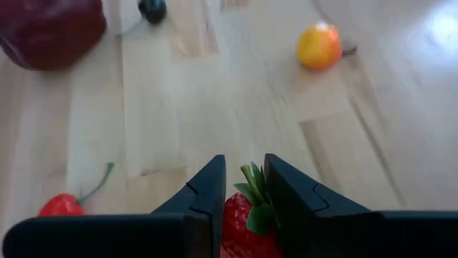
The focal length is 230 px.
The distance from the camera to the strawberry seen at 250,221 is 8.6 centimeters.
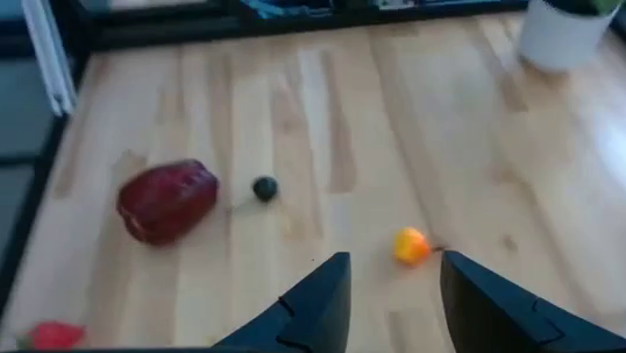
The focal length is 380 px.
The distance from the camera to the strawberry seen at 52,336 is 28.6 centimeters.
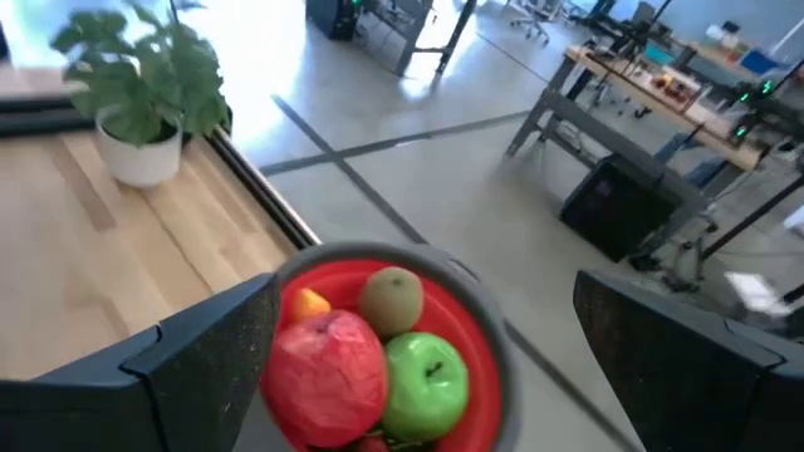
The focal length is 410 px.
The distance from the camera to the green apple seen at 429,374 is 29.1 centimeters.
